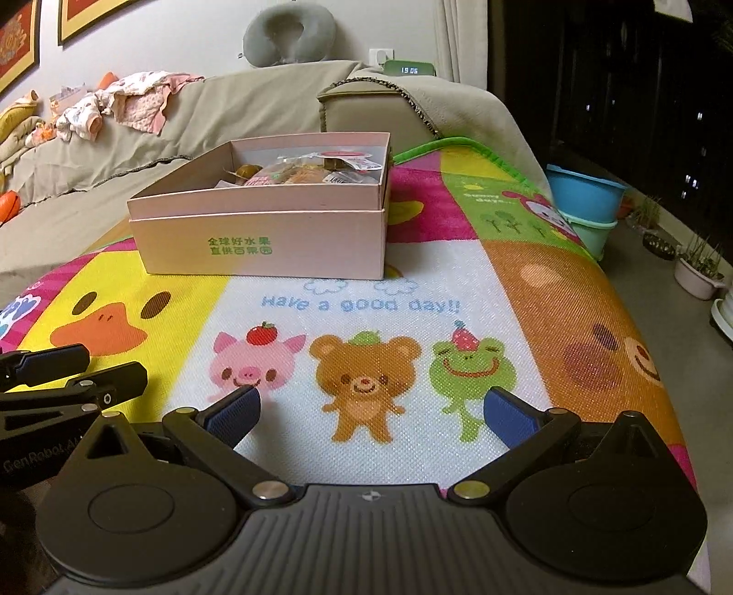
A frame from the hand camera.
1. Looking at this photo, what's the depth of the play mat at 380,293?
Its depth is about 8.6 inches.
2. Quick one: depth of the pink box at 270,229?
Roughly 8.3 inches.
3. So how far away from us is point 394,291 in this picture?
Depth: 8.6 inches.
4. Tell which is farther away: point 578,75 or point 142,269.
Point 578,75 lies farther out.
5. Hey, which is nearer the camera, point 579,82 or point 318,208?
Pretty sure it's point 318,208.
